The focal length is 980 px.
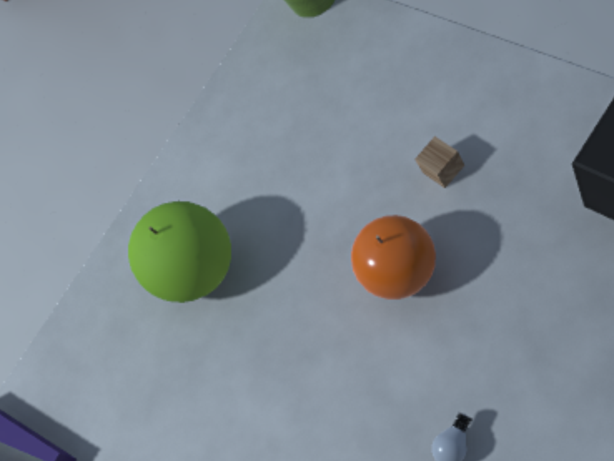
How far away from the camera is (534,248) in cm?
74.5

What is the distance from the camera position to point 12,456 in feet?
1.312

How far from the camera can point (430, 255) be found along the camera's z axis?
734 millimetres

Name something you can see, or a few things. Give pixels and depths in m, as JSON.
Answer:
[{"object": "bulb", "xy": [451, 441], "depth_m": 0.684}, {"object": "block", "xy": [440, 162], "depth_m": 0.778}]

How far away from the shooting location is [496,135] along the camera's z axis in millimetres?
797

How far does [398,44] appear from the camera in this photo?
0.871 meters
